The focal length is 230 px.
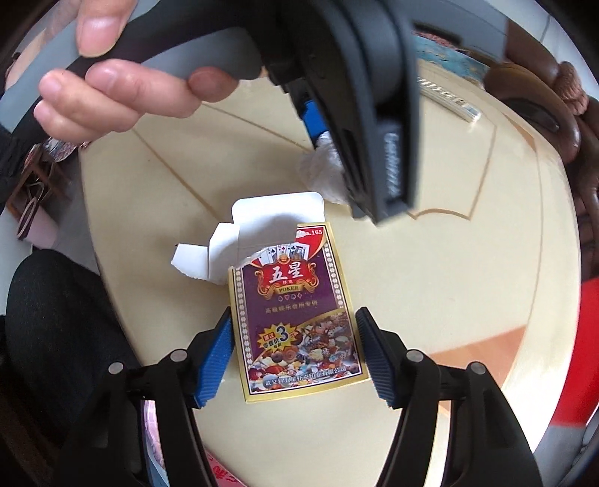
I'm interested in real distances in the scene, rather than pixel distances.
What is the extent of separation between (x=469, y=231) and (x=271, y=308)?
0.513 feet

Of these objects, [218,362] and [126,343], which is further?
[126,343]

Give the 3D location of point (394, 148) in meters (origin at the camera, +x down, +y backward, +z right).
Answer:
(-0.037, -0.071, 0.035)

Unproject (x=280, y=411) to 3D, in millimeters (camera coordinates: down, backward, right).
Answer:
(85, -102, -9)

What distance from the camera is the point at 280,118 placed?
21.1 centimetres

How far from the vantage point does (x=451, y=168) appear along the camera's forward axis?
172mm

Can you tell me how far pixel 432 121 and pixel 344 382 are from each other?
285 millimetres

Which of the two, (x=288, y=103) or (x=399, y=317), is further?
(x=288, y=103)

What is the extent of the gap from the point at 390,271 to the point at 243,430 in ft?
0.418

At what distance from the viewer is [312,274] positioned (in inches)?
4.35

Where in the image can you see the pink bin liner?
(220, 472)

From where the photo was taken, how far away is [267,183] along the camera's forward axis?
0.169 meters

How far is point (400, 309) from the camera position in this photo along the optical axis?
0.401 feet

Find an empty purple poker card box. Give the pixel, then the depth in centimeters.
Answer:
(295,311), 10.3 centimeters

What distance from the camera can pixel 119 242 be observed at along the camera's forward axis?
0.512 ft

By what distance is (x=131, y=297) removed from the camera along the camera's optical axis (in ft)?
0.440

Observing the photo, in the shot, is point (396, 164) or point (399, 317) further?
point (399, 317)

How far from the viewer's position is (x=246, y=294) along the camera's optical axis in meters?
0.107

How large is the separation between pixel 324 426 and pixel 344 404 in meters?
0.016
